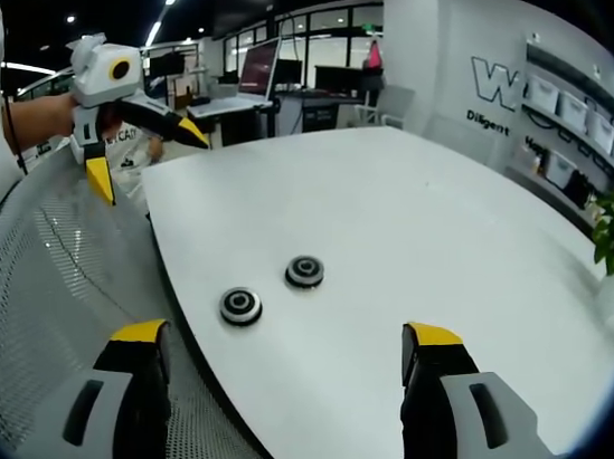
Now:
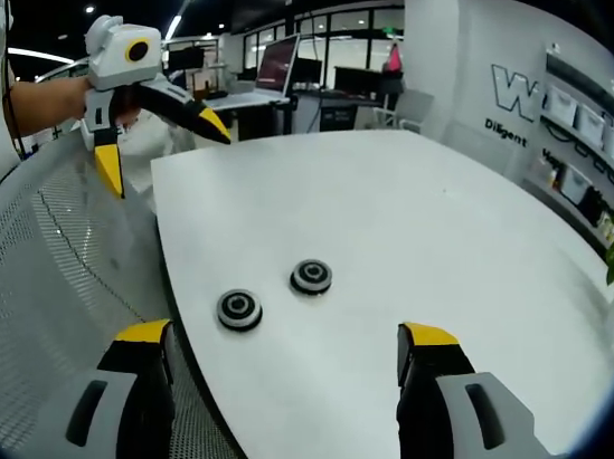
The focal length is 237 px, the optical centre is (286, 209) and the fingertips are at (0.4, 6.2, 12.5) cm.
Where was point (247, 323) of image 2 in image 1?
[248, 318]
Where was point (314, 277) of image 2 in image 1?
[307, 271]
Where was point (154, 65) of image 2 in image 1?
[135, 81]
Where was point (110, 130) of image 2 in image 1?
[98, 144]
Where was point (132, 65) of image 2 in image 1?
[115, 83]
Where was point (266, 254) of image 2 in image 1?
[258, 254]
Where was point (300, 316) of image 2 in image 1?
[296, 310]
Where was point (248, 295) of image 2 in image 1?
[248, 292]
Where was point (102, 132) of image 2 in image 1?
[91, 146]
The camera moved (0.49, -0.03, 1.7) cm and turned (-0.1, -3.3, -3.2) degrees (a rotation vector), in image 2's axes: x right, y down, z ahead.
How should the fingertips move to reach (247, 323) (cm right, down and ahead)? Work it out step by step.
Match in image 1: (248, 318)
Lens distortion: small
Without the rotation = (248, 318) rotated by (0.1, 3.3, 3.2) degrees = (256, 315)
Parallax in x = 256 - 247 = 9 px, too small to triangulate
Depth by eye ≈ 19.2 cm
Right of the camera ≈ -3.5 cm
Down from the camera ≈ 10.2 cm
From the fingertips = (right, down, depth) - fingertips = (-3.5, 10.2, 19.2) - (0.4, 6.2, 12.5) = (-3.9, 4.0, 6.7) cm
Between the fingers? no
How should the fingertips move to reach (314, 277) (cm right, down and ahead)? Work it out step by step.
Match in image 1: (307, 271)
Lens distortion: small
Without the rotation = (307, 271) rotated by (0.1, 3.3, 3.2) degrees = (317, 272)
Parallax in y = 272 - 277 = -5 px, too small to triangulate
Depth by eye ≈ 23.8 cm
Right of the camera ≈ 2.9 cm
Down from the camera ≈ 7.1 cm
From the fingertips = (right, down, depth) - fingertips = (2.9, 7.1, 23.8) - (0.4, 6.2, 12.5) = (2.5, 0.9, 11.3) cm
Between the fingers? no
